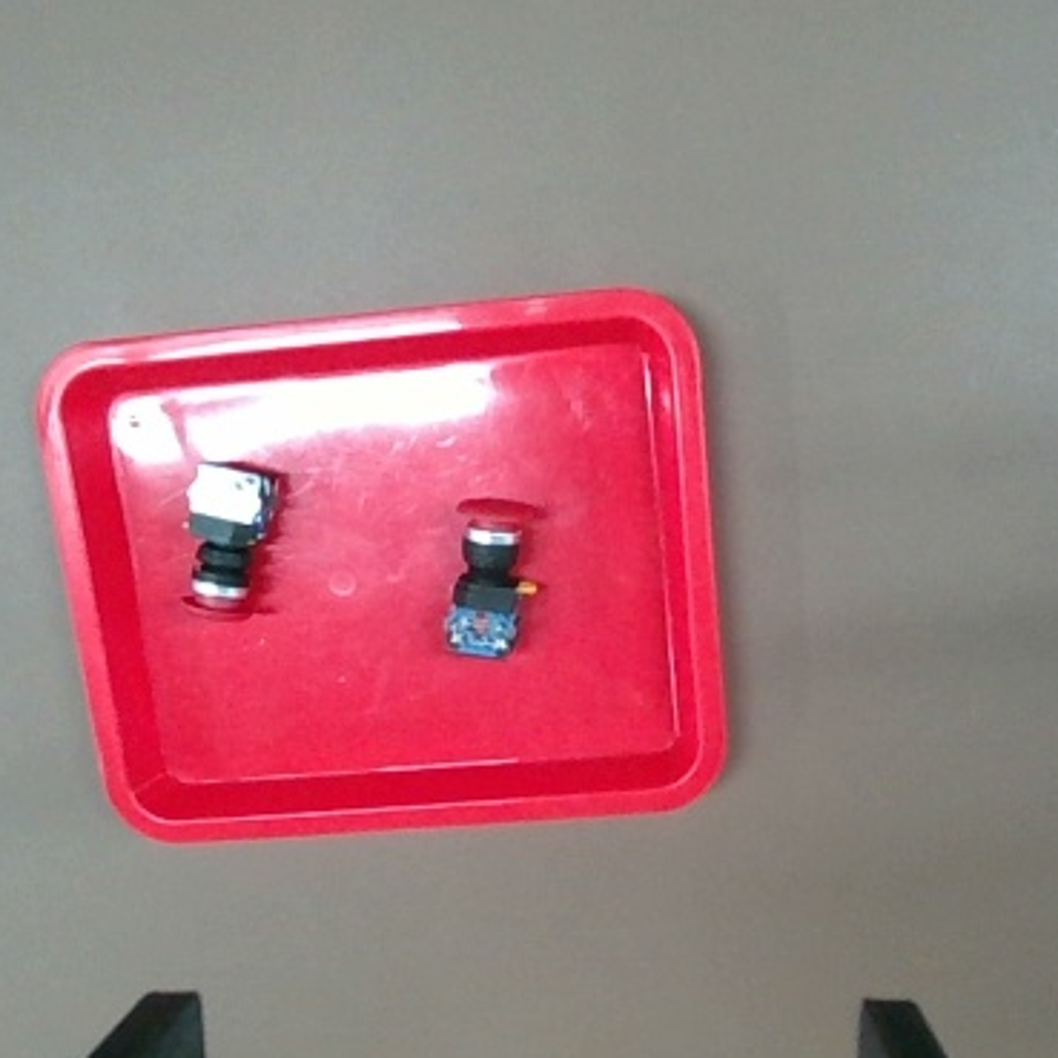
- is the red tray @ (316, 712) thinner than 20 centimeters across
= no
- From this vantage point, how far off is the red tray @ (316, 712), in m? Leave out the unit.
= 0.612
